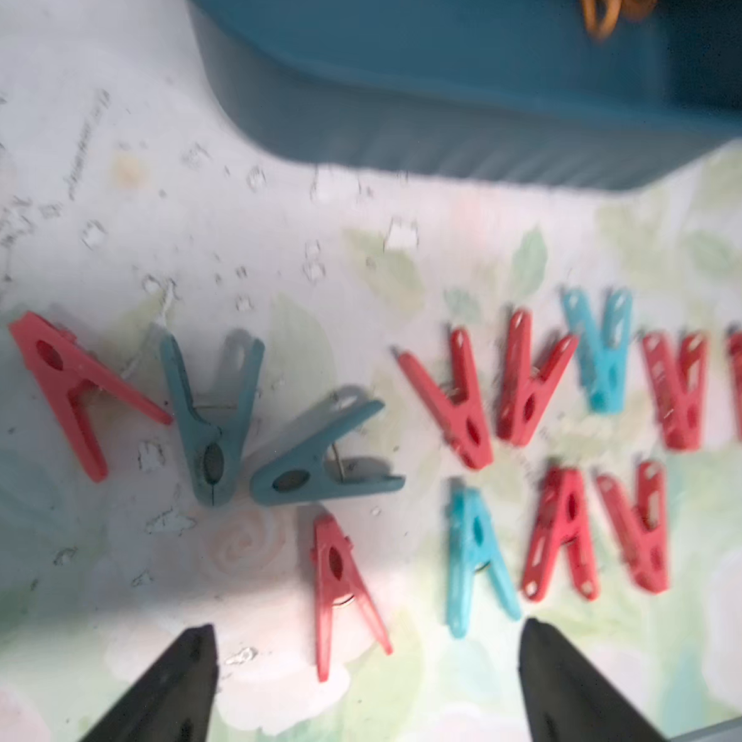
Would pulling the red clothespin @ (67, 371) toward the light blue clothespin @ (474, 539) mean dragging it to the right in the image?

Yes.

If I put my fingers on the left side of the light blue clothespin @ (474, 539), from the camera's view, are they between the light blue clothespin @ (474, 539) and the red clothespin @ (67, 371)?

Yes.

